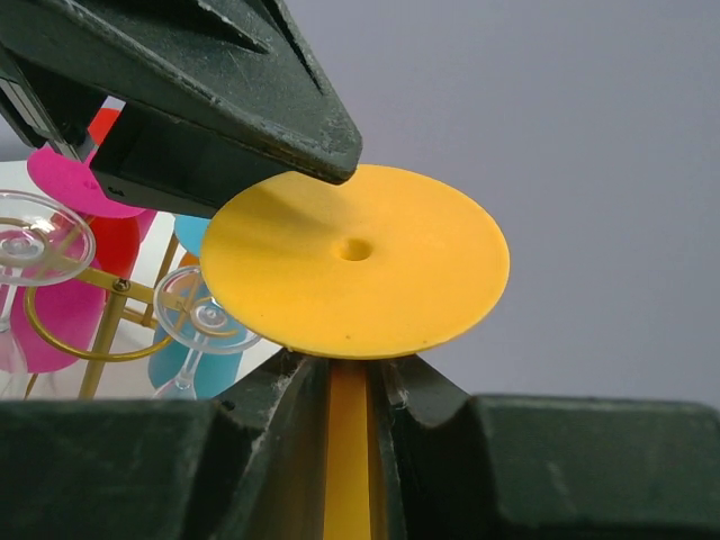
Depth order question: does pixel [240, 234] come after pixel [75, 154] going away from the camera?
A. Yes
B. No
B

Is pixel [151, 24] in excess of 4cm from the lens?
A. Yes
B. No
A

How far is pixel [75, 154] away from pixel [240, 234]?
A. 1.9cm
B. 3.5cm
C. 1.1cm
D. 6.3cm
D

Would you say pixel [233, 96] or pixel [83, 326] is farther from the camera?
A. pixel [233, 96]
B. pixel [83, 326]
B

